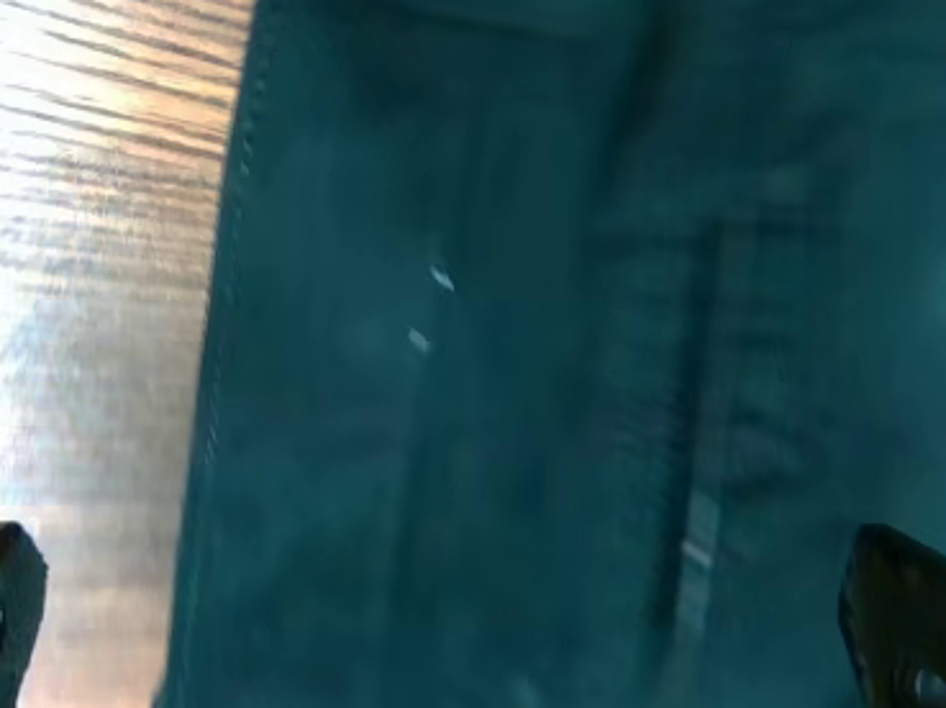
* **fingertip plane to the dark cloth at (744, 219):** 6.5 cm.
